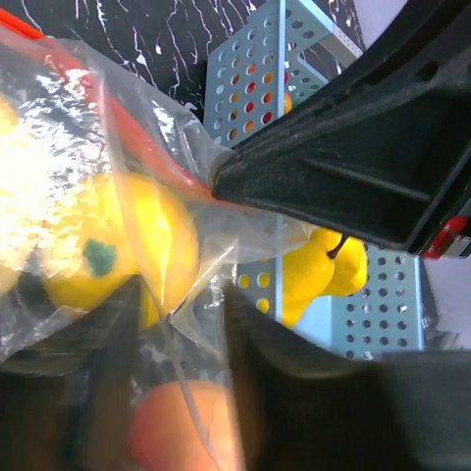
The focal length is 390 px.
Distance from the fingertips to the light blue basket near (260,66): 0.182 m.
